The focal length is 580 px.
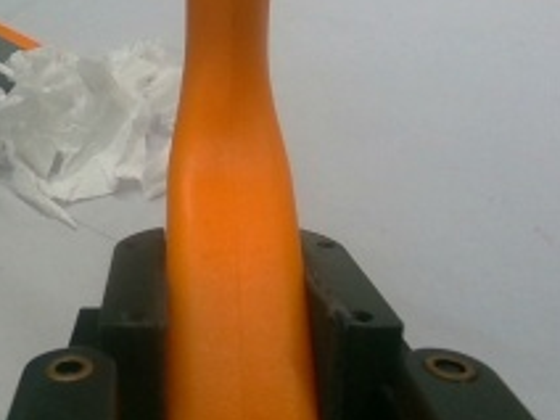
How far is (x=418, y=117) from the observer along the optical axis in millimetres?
308

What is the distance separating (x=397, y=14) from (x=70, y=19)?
0.251m

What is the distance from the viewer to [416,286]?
233 millimetres

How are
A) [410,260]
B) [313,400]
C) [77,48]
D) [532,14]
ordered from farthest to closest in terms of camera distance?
[77,48] > [532,14] > [410,260] > [313,400]

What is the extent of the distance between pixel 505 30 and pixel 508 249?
16.7cm

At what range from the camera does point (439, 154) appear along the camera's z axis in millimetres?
287

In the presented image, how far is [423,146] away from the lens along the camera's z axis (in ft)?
0.956

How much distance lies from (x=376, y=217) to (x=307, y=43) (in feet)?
0.518

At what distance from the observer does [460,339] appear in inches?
8.43

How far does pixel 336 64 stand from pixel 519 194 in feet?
0.444

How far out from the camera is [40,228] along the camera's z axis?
275 mm

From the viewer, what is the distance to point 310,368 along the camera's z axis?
0.266ft

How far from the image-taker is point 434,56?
0.346 metres

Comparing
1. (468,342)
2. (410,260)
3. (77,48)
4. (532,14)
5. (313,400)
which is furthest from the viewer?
(77,48)

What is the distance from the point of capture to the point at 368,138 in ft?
0.981

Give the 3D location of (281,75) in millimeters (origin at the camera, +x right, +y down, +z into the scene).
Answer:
(-1, -79, 351)

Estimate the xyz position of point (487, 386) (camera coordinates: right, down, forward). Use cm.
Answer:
(2.3, 2.1, 7.0)

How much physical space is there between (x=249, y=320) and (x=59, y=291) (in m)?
0.188

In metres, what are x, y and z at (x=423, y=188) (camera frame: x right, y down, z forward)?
(0.062, -0.009, 0.270)

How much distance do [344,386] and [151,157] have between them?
0.244 meters

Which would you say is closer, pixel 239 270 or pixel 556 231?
pixel 239 270

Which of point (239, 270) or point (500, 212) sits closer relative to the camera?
point (239, 270)

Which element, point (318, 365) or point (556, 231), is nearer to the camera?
point (318, 365)
